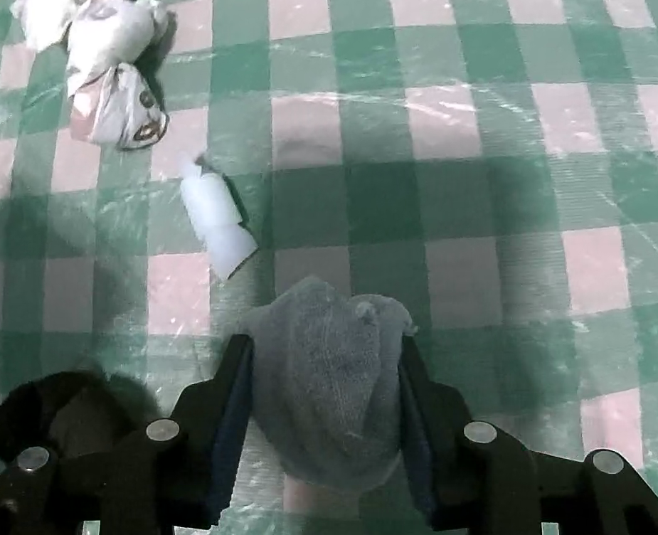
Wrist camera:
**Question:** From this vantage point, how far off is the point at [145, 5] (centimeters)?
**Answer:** about 16.8 centimeters

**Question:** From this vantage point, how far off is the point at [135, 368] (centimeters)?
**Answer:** about 17.4 centimeters

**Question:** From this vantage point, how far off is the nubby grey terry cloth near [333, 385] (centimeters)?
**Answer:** about 9.4 centimeters

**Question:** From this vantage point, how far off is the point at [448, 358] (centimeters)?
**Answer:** about 16.2 centimeters

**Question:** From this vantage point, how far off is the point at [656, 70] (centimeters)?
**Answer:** about 16.1 centimeters

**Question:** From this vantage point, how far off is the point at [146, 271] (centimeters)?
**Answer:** about 18.1 centimeters

